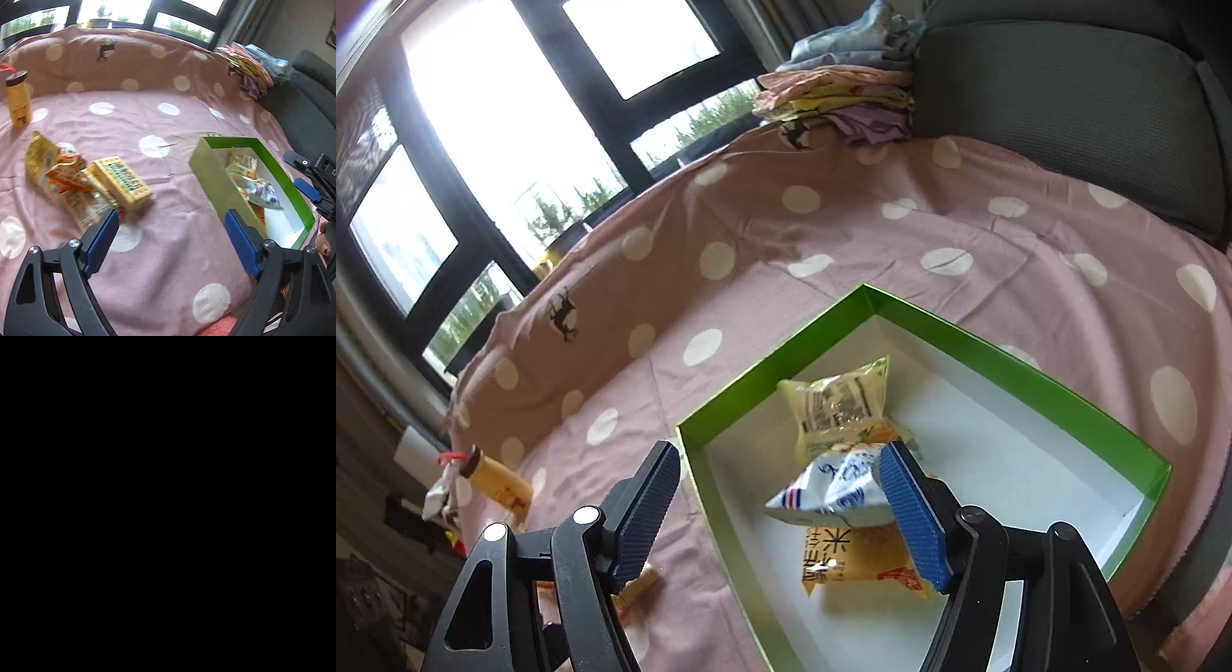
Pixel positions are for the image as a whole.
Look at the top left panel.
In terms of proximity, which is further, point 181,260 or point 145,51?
point 145,51

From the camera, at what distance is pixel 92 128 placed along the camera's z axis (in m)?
0.324

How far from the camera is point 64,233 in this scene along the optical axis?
0.577 ft

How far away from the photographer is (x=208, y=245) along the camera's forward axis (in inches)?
8.78

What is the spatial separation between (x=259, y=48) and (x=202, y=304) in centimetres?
114.3

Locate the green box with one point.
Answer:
(255, 178)

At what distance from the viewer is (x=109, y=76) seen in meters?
0.463

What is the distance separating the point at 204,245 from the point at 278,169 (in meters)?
0.264

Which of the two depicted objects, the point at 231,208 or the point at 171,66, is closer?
the point at 231,208

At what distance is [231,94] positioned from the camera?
667 mm

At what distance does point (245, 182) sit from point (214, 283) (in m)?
0.201

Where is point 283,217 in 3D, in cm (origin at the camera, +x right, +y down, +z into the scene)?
(28.5, 12.3, 30.2)

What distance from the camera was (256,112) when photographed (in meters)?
0.675

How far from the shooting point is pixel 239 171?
1.069 feet

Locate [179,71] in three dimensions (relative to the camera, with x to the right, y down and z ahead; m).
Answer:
(0.042, -0.381, 0.543)

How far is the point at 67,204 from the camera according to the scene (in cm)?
19.9

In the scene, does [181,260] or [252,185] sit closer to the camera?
[181,260]

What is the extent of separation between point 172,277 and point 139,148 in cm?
24.5
